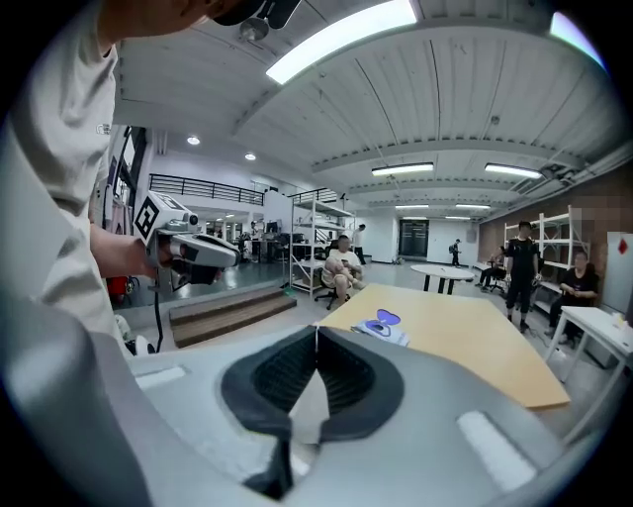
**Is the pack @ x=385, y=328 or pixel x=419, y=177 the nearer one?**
The pack @ x=385, y=328

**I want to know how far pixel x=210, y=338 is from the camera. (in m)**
1.42 meters

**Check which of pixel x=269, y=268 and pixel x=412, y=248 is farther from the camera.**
Pixel x=412, y=248

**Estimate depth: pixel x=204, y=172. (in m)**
5.98 meters

